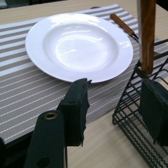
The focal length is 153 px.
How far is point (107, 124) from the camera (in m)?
0.245
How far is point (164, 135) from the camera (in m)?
0.078
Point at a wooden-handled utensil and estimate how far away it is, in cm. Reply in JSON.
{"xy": [147, 34], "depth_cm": 11.0}
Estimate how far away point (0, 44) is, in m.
0.310
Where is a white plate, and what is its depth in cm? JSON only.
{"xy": [78, 45], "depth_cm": 33.6}
